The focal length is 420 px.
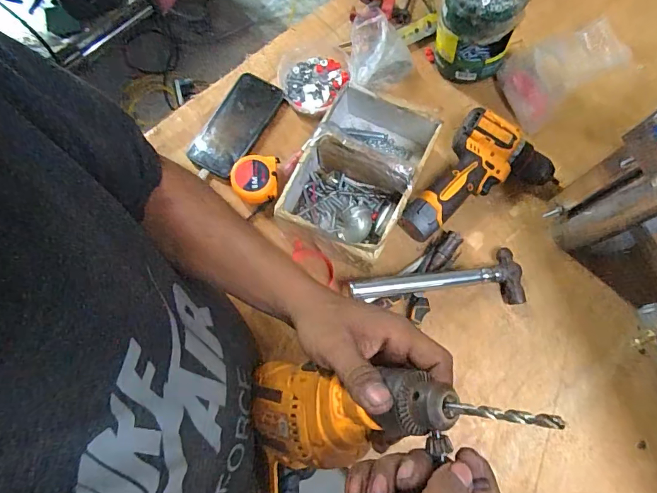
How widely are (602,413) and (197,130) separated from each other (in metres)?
0.683

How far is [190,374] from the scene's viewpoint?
31.3 cm

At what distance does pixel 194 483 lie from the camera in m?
0.307

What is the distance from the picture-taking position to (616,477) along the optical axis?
0.517 metres

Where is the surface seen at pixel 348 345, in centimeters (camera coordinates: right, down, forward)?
(1.4, 6.7, 28.3)

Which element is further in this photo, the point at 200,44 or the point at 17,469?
the point at 200,44

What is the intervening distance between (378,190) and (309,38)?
0.939 ft

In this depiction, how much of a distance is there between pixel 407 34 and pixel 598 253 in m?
0.432

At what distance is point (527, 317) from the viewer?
0.569 meters

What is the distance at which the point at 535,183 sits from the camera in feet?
1.973

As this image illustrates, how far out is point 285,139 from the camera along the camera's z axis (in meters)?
0.641

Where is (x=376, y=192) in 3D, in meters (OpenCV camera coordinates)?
(0.068, -0.077, 0.596)

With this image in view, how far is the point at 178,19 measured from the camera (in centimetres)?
147.7

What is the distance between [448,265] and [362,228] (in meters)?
0.129

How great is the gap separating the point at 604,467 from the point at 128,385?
0.568 m

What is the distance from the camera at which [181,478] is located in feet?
0.946

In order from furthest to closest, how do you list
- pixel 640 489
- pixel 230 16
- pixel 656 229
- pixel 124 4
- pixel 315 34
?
pixel 230 16 → pixel 124 4 → pixel 315 34 → pixel 656 229 → pixel 640 489

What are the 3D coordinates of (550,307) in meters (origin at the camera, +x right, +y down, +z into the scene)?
(0.304, 0.084, 0.574)

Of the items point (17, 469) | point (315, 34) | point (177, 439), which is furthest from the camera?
point (315, 34)

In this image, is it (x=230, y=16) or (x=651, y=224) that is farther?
(x=230, y=16)

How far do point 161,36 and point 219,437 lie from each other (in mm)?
1610

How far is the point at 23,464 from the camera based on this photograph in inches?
7.67

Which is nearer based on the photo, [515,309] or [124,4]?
[515,309]
